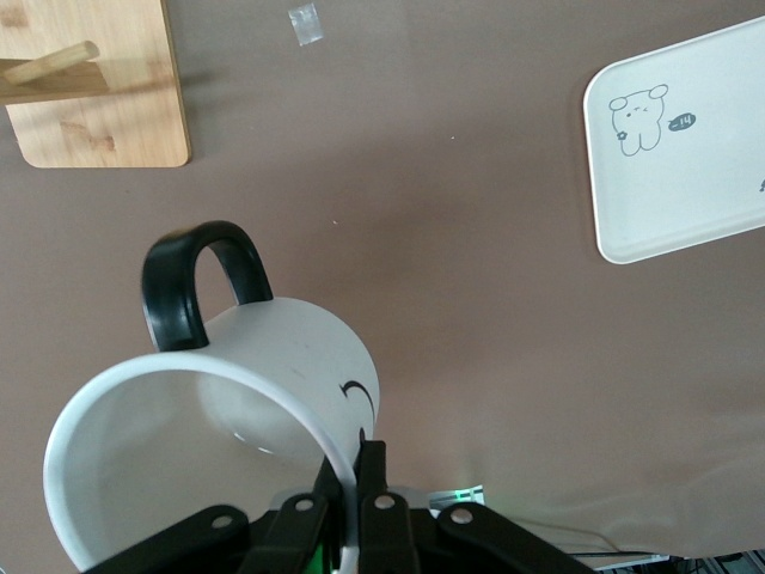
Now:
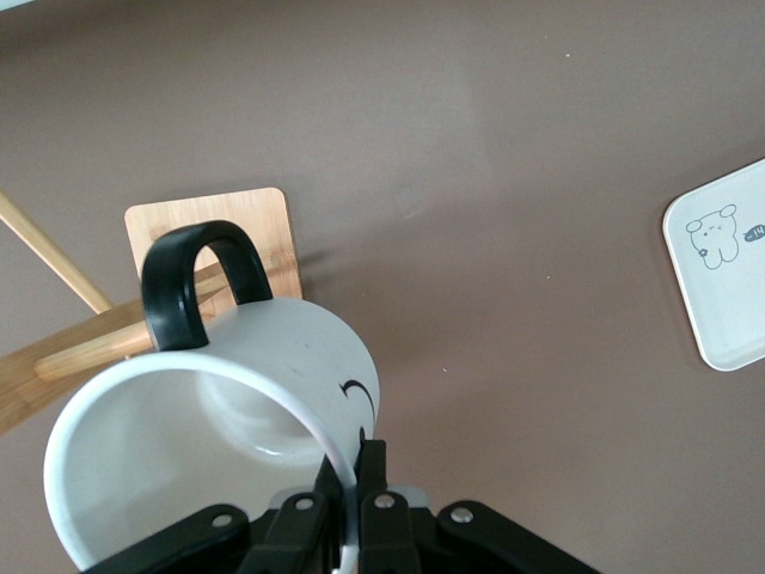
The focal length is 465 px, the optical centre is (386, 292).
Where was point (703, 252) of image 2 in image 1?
[622, 136]
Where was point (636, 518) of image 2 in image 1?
[507, 390]
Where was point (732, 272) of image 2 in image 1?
[647, 161]
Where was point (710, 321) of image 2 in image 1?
[614, 211]
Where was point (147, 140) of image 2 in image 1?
out of view
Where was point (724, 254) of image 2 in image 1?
[644, 140]
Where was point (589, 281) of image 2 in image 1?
[496, 149]
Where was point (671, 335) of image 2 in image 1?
[571, 220]
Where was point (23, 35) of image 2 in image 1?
out of view
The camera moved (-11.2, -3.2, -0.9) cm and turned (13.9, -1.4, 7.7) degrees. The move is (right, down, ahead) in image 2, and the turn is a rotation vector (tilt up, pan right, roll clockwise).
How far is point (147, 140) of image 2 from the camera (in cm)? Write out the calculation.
In image 1: out of view, so can't triangulate
Depth ≈ 45.4 cm
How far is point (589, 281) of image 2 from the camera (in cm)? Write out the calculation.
In image 1: (496, 149)
Lens distortion: small
Without the rotation = (496, 149) rotated by (-13.9, 1.4, -7.7) degrees = (491, 252)
Shift in x = 491 - 589 = -98 px
Pixels from centre = 491 - 386 = 105 px
Depth = (focal length × move right - pixels from centre × move ahead) / shift = (465 × (-11.2) - 105 × (-0.9)) / (-98) = (-5208 - (-94.5)) / (-98) = -5113.5 / (-98) = 52.2 cm
